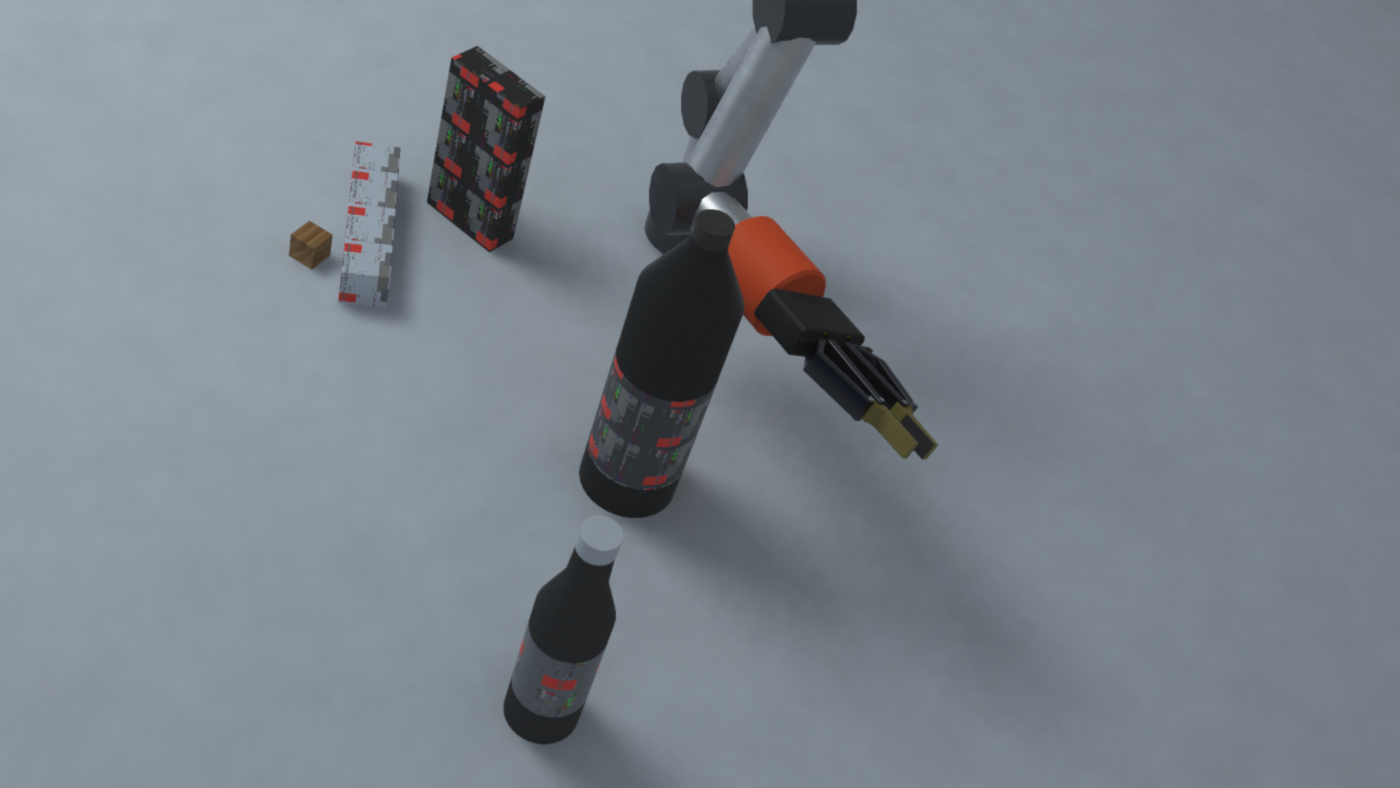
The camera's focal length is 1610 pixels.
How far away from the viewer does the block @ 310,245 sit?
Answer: Somewhere near 4.9ft.
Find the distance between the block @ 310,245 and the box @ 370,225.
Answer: It's about 0.2ft.
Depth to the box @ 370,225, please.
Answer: Somewhere near 5.0ft.
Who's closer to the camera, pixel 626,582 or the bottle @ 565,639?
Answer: Closer: the bottle @ 565,639
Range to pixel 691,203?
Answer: 4.6ft or so.
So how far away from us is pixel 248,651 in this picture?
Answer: About 4.0ft from the camera.
